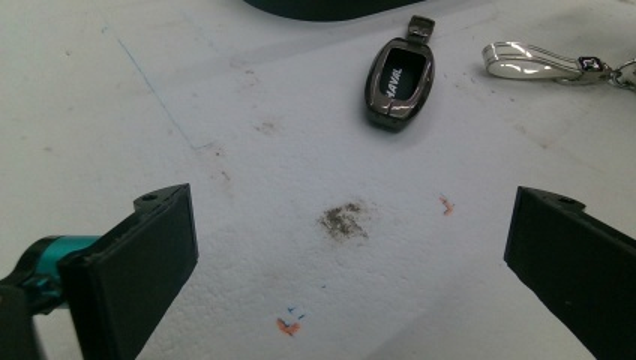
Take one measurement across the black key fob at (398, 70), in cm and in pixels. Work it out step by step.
True span ≈ 4.0 cm
Opposite edges: (374, 62), (432, 82)
Span in pixels = √((432 - 374)² + (82 - 62)²) = 61 px
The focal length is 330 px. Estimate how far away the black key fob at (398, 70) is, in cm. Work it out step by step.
Distance from the camera = focal length × true span / span in pixels = 330 × 4.0 / 61 = 21.6 cm
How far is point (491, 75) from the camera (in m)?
0.251
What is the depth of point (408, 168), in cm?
18.5
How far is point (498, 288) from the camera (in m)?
0.146
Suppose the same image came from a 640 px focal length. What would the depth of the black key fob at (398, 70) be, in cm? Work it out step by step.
Distance from the camera = focal length × true span / span in pixels = 640 × 4.0 / 61 = 42.0 cm
